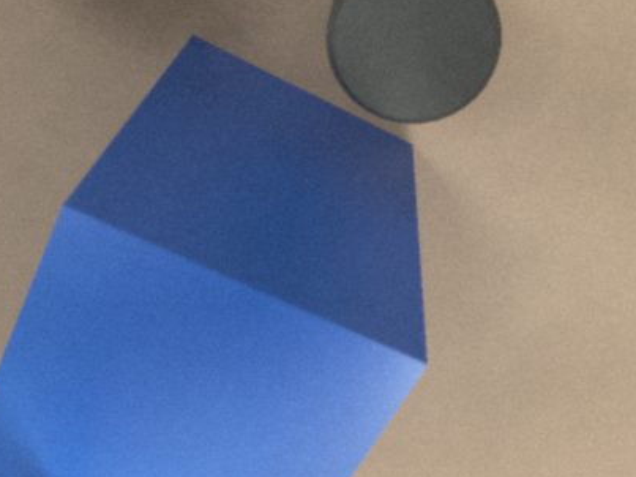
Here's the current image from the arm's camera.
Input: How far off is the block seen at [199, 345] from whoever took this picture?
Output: ~10.3 centimeters
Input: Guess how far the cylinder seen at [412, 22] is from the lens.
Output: ~11.5 centimeters
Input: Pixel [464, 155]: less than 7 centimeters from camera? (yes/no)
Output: no
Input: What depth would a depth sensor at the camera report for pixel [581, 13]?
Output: ~14.9 centimeters
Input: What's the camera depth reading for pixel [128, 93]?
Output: ~16.3 centimeters
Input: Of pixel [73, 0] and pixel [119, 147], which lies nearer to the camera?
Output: pixel [119, 147]
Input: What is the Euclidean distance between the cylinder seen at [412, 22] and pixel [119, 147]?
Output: ~4.2 centimeters
